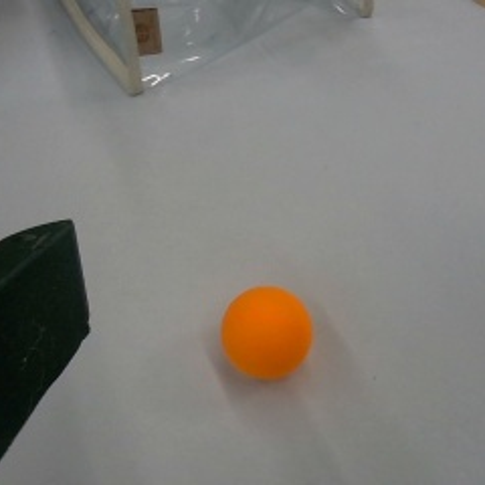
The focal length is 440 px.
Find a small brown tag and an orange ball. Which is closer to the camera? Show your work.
Small brown tag: pixel (146, 25), depth ≈ 29.5 cm
Orange ball: pixel (265, 328), depth ≈ 18.2 cm
Compare the depths: 18.2 < 29.5
Closer: orange ball
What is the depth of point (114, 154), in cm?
28.7
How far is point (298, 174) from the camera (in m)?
0.28
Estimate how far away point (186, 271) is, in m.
0.23
